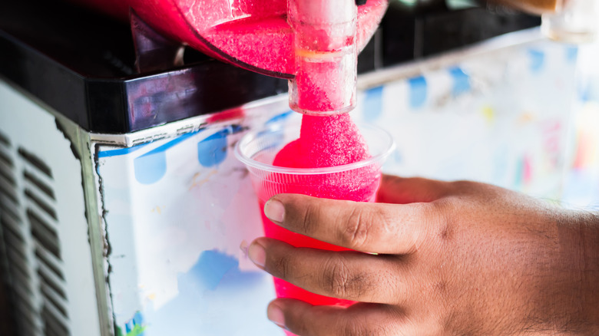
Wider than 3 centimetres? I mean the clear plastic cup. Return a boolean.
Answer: True
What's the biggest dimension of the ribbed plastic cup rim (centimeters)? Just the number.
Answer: 9
